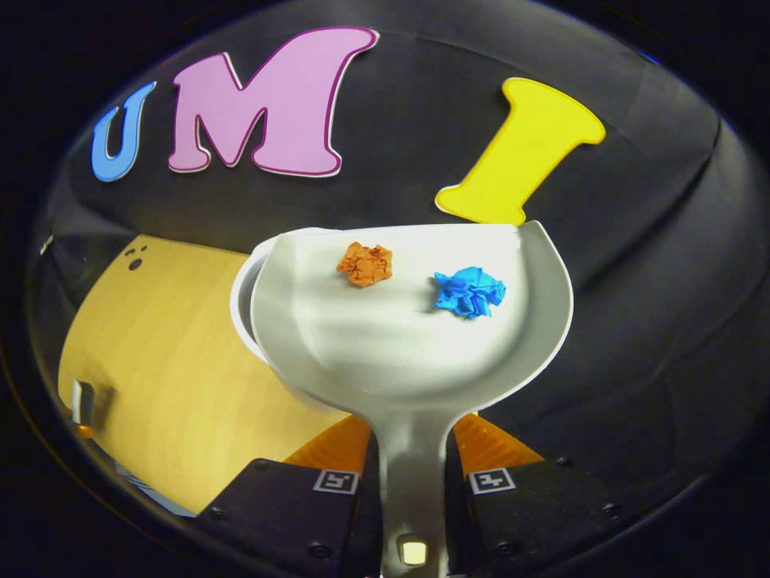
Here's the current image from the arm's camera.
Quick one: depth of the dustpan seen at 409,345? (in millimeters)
152 mm.
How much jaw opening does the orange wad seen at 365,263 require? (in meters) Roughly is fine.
About 0.04 m, judging by the image.
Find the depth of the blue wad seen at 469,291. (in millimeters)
I'd estimate 156 mm.
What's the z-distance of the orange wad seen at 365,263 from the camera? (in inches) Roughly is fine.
Roughly 7 in.
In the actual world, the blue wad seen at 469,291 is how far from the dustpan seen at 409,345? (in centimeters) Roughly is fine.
About 5 cm.
